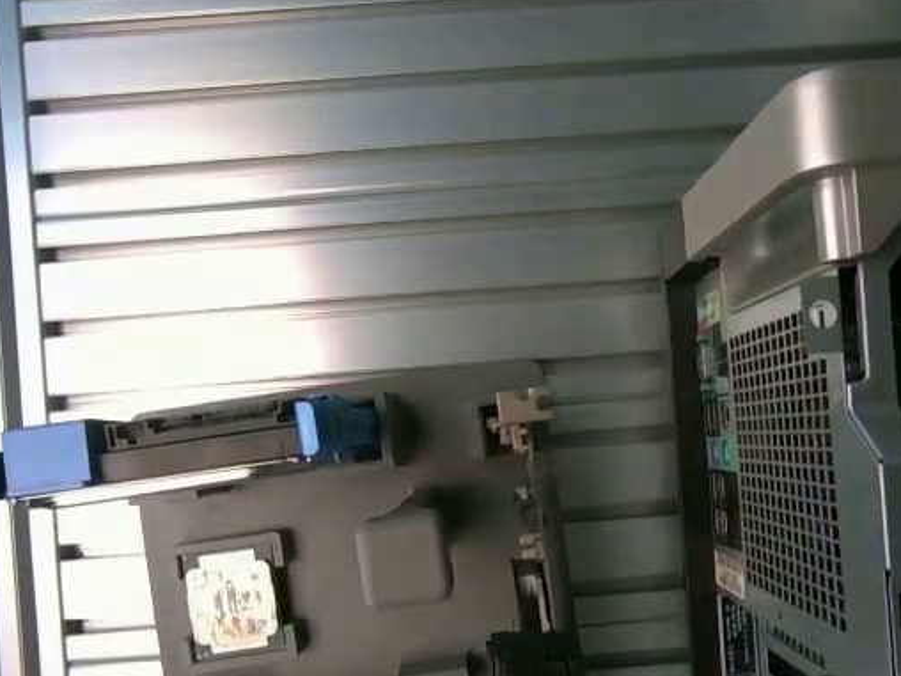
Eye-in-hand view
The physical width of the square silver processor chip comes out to 4.5 centimetres.
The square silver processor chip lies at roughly 34.7 centimetres from the camera.
